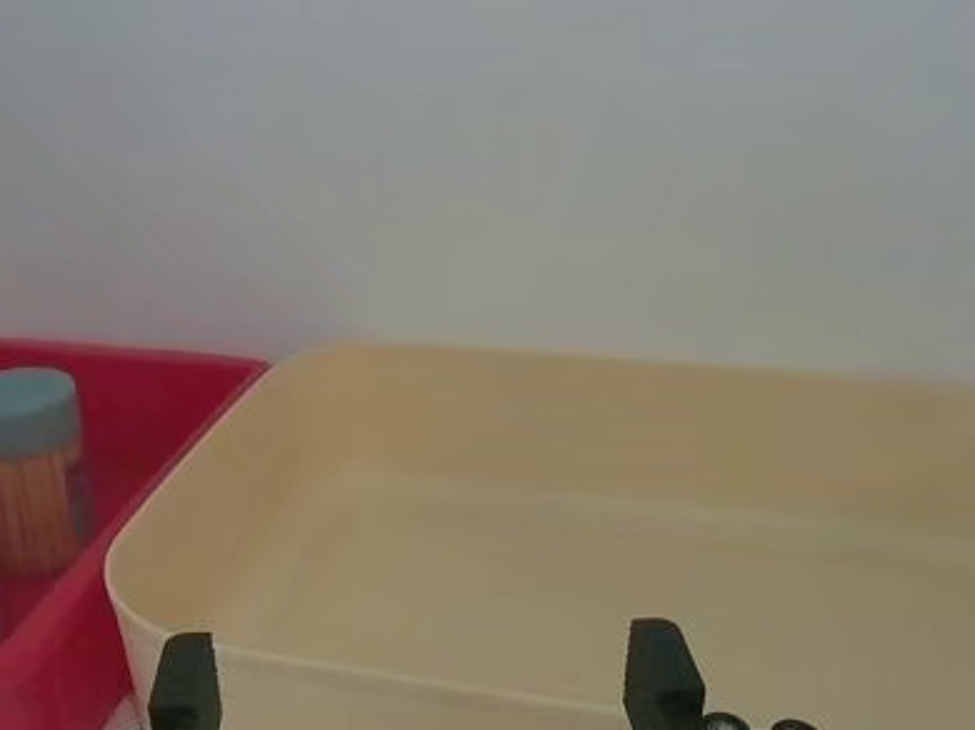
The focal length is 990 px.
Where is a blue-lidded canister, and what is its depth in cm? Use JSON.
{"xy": [21, 411], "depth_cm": 40.2}
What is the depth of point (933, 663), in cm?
38.6
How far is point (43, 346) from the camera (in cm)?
51.0
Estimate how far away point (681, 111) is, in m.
0.42
